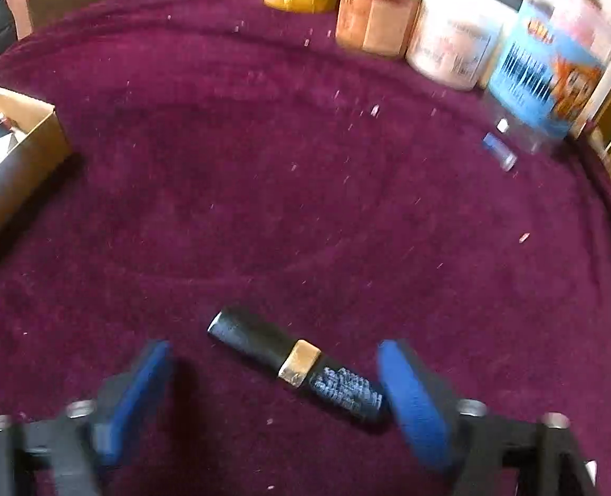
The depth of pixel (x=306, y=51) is 27.1 cm.
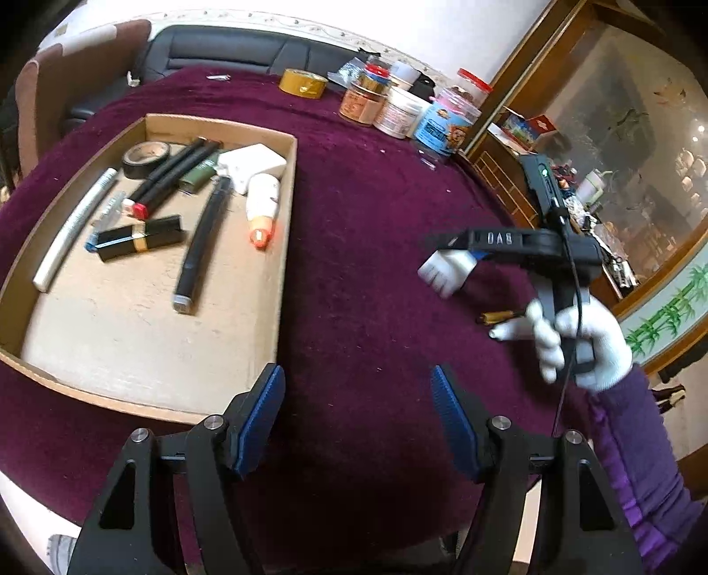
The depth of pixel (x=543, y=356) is 18.6 cm.
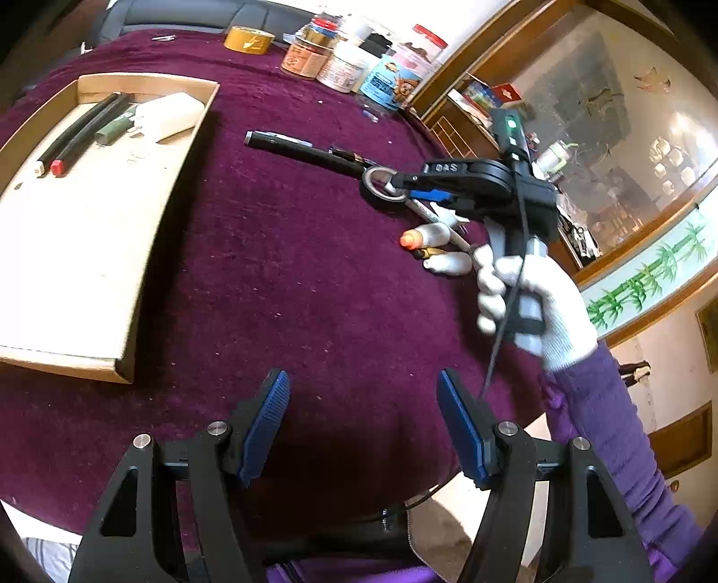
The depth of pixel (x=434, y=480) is 17.6 cm.
